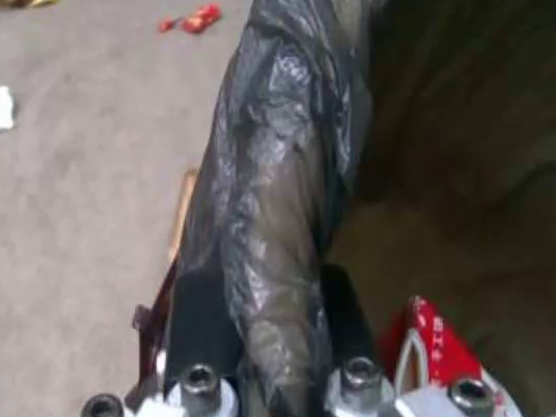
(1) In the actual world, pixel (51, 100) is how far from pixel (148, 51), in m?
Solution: 0.20 metres.
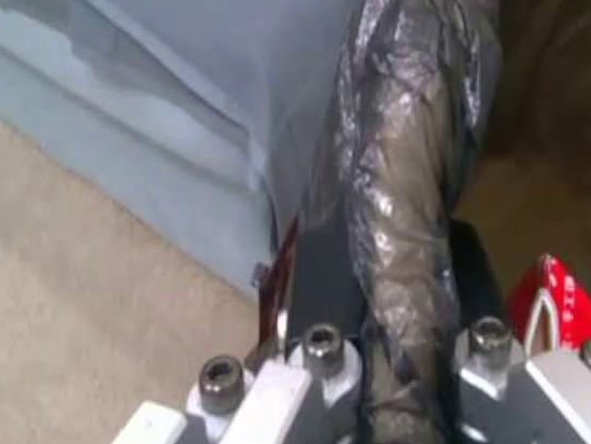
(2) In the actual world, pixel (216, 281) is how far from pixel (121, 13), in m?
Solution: 0.28 metres.
